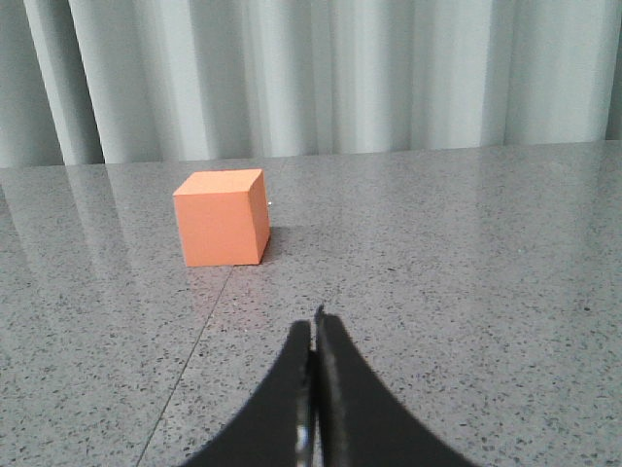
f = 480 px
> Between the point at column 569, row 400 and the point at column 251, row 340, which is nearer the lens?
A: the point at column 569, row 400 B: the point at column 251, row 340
A
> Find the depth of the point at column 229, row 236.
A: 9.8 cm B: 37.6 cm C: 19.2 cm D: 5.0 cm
B
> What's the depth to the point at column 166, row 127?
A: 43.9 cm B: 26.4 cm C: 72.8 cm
C
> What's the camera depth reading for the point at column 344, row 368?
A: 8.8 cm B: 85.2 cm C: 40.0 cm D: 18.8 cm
A
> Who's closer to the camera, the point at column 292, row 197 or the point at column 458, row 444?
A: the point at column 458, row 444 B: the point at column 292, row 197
A
